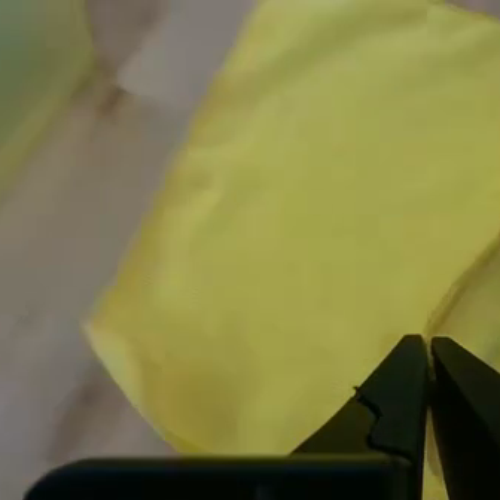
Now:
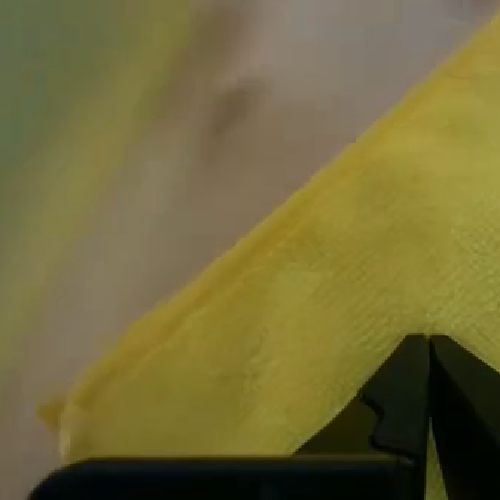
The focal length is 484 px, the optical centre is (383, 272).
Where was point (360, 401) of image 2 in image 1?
on the gripper
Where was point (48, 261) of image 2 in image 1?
[17, 168]
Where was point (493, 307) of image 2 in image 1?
[237, 180]
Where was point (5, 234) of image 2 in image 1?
out of view
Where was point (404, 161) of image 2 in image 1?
[197, 126]
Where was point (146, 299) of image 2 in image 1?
[71, 182]
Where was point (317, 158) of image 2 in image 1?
[157, 125]
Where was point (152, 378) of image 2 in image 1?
[73, 213]
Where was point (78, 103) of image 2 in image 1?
[36, 103]
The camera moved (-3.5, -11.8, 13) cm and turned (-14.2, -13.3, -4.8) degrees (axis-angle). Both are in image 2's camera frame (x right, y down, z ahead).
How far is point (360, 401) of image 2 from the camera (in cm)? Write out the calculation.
Same point in image 1: it moves with the camera, so can't triangulate
Depth ≈ 7.3 cm
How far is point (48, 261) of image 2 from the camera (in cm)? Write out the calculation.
Same point in image 1: (17, 168)
Lens distortion: too large to triangulate
Depth ≈ 11.1 cm
